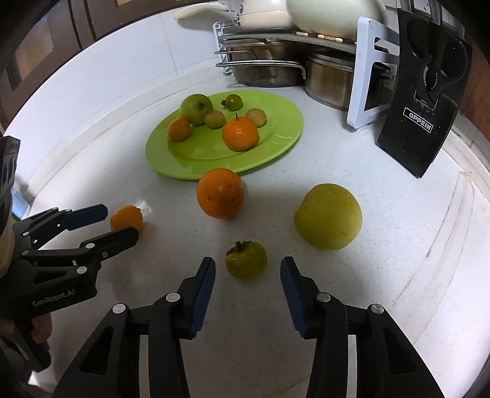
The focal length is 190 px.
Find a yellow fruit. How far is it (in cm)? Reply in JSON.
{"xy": [329, 216], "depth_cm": 11.3}
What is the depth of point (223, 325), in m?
0.12
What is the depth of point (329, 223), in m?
0.11
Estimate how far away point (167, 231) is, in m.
0.17
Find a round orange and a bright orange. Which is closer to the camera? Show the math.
Round orange: at (220, 192), depth ≈ 14.6 cm
Bright orange: at (240, 133), depth ≈ 19.2 cm
Comparison: 14.6 < 19.2
Answer: round orange
